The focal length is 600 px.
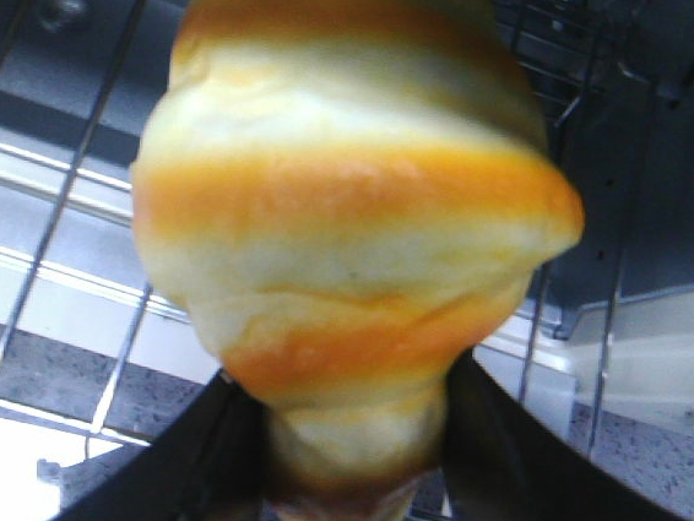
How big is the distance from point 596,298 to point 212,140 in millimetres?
134

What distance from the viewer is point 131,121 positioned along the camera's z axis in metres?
0.174

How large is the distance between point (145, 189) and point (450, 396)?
6.0 cm

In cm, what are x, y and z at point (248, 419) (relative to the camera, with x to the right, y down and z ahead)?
(-1.6, 2.5, 9.8)

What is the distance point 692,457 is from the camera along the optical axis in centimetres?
24.5

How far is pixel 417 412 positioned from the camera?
9.5 centimetres

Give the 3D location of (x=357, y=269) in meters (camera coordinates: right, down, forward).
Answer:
(0.001, 0.001, 0.084)

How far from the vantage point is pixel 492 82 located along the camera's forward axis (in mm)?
95

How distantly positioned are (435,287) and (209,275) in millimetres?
34

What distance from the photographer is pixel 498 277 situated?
9.0 cm

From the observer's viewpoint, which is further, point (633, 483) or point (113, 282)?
point (633, 483)

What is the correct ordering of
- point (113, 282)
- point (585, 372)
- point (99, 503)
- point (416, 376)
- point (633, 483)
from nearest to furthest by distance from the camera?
point (99, 503), point (416, 376), point (113, 282), point (585, 372), point (633, 483)

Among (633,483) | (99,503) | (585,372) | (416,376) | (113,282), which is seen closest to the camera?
(99,503)

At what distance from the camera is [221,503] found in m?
0.084

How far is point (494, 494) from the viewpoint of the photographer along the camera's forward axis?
80 millimetres

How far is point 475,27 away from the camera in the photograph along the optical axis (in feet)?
0.327

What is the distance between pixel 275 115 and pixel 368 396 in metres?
0.043

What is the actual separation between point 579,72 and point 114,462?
0.690 feet

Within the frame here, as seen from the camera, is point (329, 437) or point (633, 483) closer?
point (329, 437)

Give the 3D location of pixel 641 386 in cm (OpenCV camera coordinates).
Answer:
(7.9, 3.4, 16.7)

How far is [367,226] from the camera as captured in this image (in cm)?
8.2

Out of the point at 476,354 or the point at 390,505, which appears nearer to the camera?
the point at 390,505

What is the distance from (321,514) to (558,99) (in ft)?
0.593
